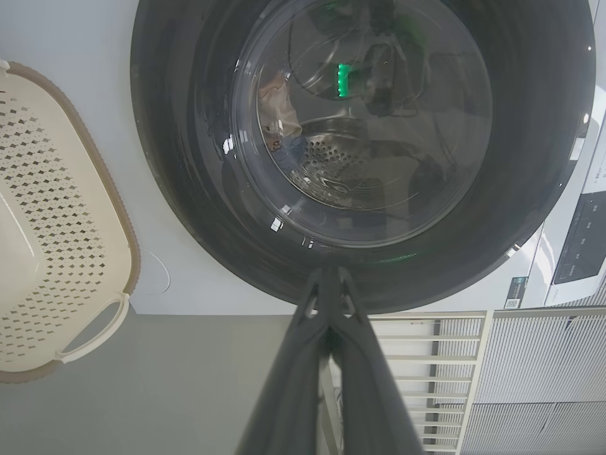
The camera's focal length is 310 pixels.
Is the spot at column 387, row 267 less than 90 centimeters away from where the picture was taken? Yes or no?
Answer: yes
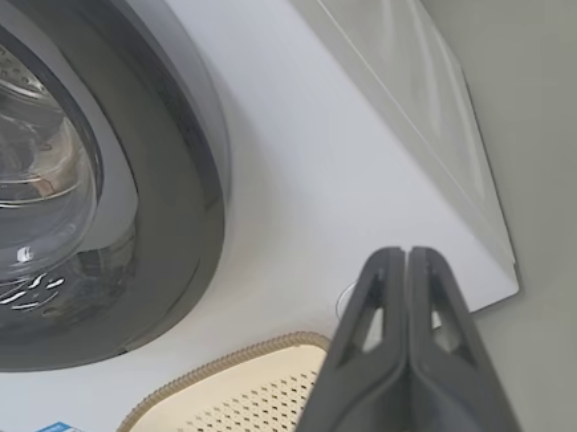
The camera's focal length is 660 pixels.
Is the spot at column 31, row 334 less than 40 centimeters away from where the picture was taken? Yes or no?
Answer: no
